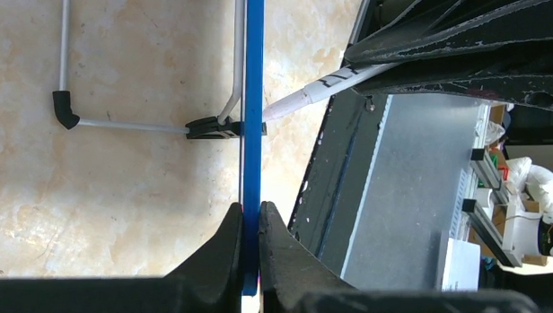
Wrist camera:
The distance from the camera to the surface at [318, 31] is 472mm.
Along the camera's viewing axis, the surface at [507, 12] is 148mm out.
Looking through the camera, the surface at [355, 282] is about 528mm away.
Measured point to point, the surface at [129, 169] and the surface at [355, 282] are 361mm apart.
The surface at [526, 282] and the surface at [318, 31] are 1057mm apart.
